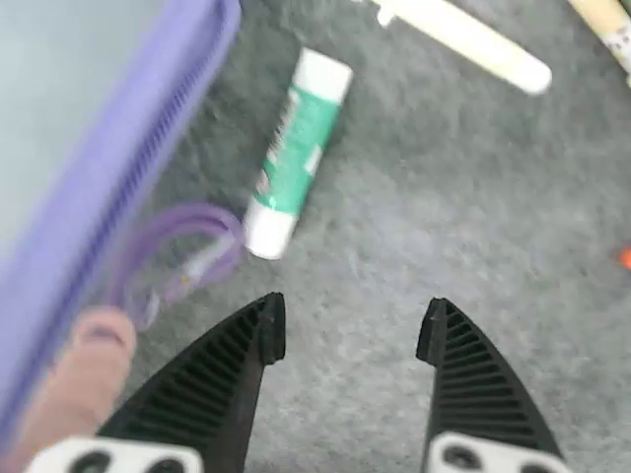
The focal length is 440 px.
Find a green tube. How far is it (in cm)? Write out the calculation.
Pixel: (296, 153)
Endpoints: (261, 258), (328, 57)
Span in pixels = √((328 - 261)² + (258 - 57)²) = 212 px
True span ≈ 8.4 cm
Distance from the camera = focal length × true span / span in pixels = 440 × 8.4 / 212 = 17.4 cm
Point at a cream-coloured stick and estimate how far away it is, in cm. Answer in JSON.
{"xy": [611, 25], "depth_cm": 16.2}
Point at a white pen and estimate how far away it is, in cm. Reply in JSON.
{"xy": [463, 39], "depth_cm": 16.3}
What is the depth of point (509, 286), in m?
0.214
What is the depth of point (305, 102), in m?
0.164
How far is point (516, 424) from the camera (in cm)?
8.3
